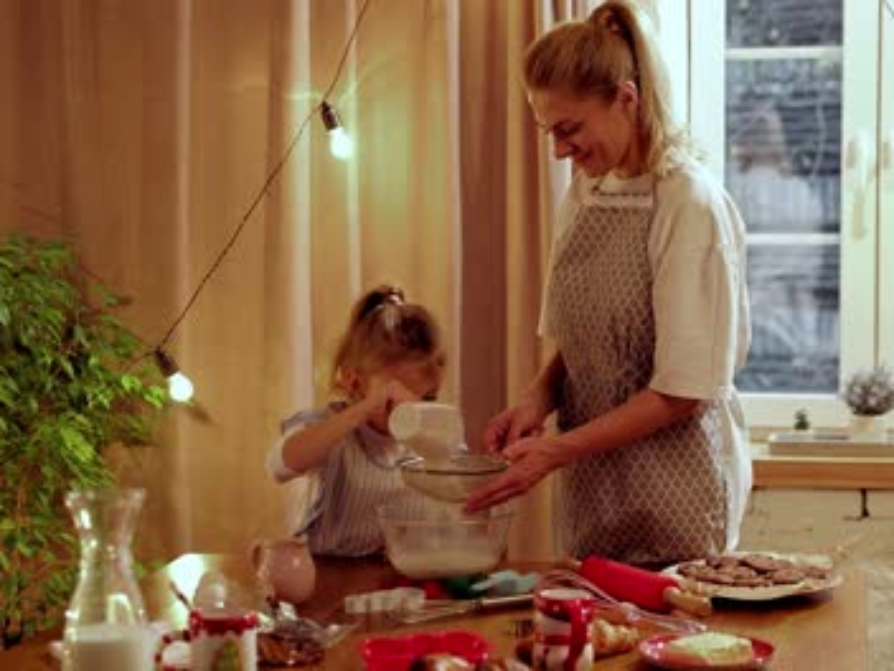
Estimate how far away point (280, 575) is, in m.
2.15
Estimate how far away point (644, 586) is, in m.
2.11
